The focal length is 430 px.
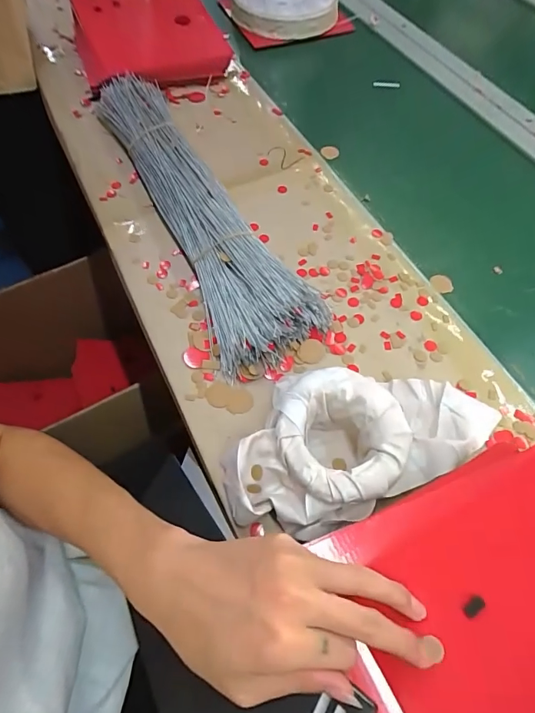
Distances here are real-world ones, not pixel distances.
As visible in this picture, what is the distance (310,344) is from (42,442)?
279 millimetres

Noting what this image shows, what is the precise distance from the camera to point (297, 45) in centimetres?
85.1

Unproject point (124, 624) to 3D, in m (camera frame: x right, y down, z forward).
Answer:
(-0.136, 0.256, 0.410)

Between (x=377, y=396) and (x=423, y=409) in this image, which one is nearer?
(x=377, y=396)

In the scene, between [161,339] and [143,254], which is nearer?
[161,339]

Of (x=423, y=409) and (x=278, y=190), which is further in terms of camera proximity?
(x=278, y=190)

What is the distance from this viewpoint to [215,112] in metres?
0.730

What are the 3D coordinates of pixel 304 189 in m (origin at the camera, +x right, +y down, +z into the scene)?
(0.054, -0.243, 0.623)

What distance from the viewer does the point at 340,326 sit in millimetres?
494

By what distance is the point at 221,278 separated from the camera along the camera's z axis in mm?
497

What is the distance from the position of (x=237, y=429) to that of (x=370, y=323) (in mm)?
202

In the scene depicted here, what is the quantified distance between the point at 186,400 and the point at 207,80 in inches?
23.34

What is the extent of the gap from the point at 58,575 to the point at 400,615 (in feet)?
0.924

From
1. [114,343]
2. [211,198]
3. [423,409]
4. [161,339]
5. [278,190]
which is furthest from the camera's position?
[114,343]

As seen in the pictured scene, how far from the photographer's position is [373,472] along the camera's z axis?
1.173 feet

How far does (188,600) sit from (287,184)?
0.552 metres

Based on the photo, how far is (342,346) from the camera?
488 millimetres

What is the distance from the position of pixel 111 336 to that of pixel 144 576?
840 millimetres

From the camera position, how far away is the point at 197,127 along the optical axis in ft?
2.231

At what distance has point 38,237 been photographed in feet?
3.497

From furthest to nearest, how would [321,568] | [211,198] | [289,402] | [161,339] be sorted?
[211,198], [161,339], [289,402], [321,568]

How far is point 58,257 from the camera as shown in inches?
42.86

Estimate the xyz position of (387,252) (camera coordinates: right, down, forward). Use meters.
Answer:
(0.154, -0.134, 0.553)
